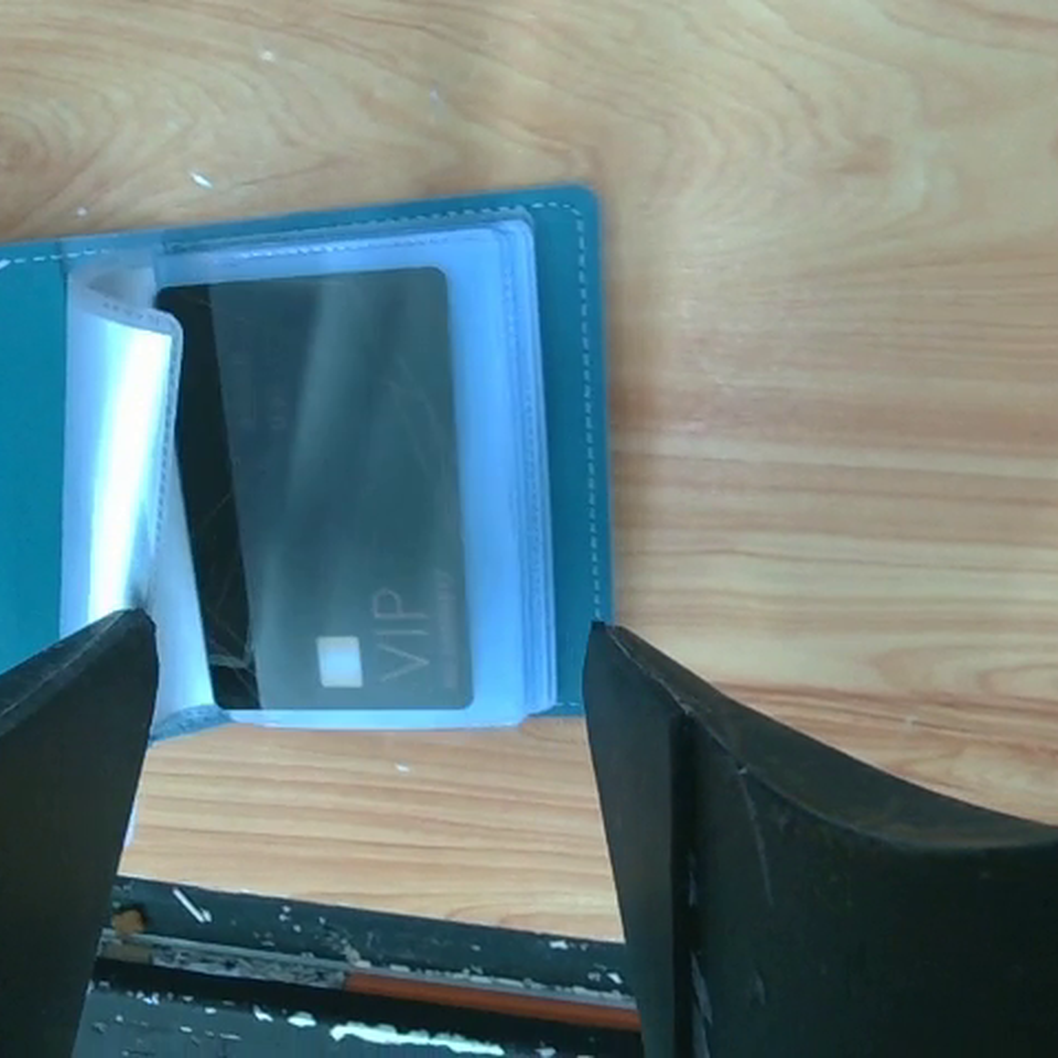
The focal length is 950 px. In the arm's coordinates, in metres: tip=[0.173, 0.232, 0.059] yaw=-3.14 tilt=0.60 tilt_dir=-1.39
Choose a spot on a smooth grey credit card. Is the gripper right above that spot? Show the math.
Smooth grey credit card: at (318, 472)
Spot straight below the gripper: (395, 568)
Error right in the image ≈ -0.014 m
Error up in the image ≈ 0.018 m
Image right, in the arm's axes = (cos(yaw), sin(yaw)) = (cos(-3.14), sin(-3.14)) = (-1.000, -0.002)
Image up, in the arm's axes = (-sin(yaw), cos(yaw)) = (0.002, -1.000)
Move = error right × image right + error up × image up = -0.014 × (-1.000, -0.002) + 0.018 × (0.002, -1.000) = (0.014, -0.018) m
Goal = tip + move = (0.173, 0.232) + (0.014, -0.018) = (0.187, 0.214) m
Distance to move = √(0.014² + (-0.018)²) = 0.023 m
Lined up (within 0.02 m)? 0.023 ≥ 0.02, so no
